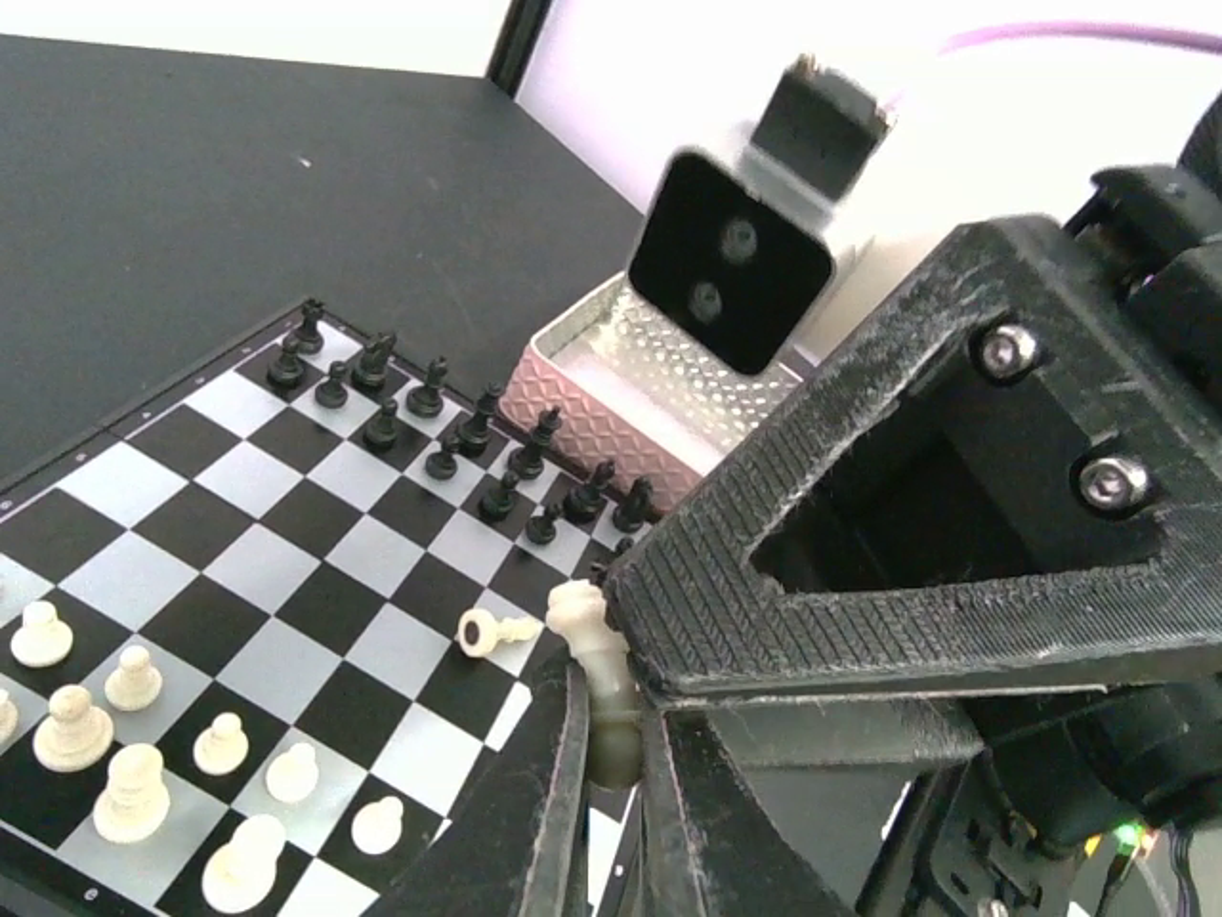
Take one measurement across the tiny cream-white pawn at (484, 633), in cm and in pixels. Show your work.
Real size: about 2.8 cm
Opposite edges: (459, 629), (523, 641)
Size in pixels = sqrt((523 - 459)^2 + (641 - 629)^2) = 65 px
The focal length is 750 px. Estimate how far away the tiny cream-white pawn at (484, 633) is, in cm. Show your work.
Depth = focal length * real size / size in pixels = 750 * 2.8 / 65 = 32.3 cm
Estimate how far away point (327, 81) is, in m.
0.628
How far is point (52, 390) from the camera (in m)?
0.320
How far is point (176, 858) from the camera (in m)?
0.081
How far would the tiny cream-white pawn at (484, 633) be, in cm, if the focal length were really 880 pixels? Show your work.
Depth = focal length * real size / size in pixels = 880 * 2.8 / 65 = 37.9 cm
